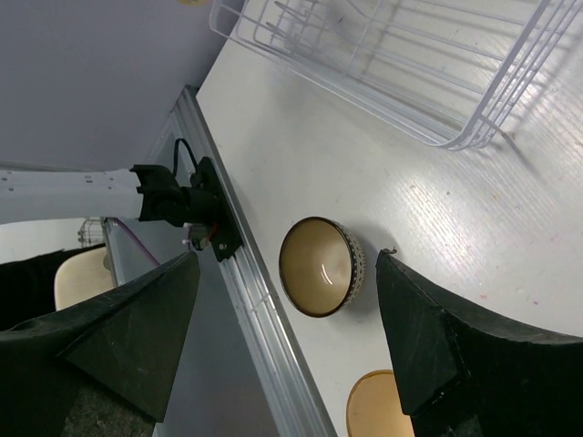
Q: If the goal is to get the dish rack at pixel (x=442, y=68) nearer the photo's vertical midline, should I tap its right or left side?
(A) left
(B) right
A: (B) right
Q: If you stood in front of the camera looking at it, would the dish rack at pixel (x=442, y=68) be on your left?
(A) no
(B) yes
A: (B) yes
